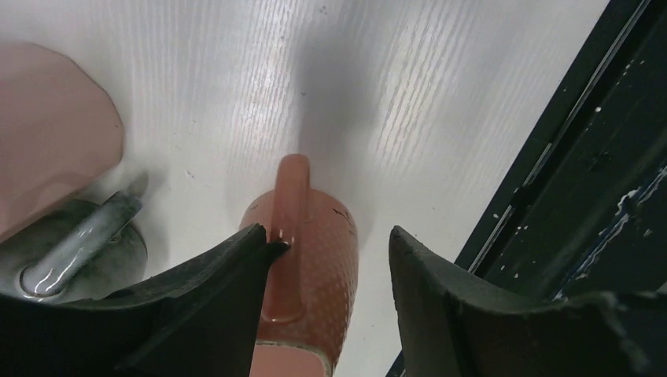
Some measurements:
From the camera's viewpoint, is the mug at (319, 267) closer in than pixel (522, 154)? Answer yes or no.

Yes

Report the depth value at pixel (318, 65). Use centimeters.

That's 18.3 cm.

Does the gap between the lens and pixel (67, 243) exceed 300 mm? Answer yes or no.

No

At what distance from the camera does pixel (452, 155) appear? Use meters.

Its depth is about 0.210 m.

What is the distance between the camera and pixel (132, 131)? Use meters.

About 0.202 m.

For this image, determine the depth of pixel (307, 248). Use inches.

It's roughly 6.2 in from the lens.

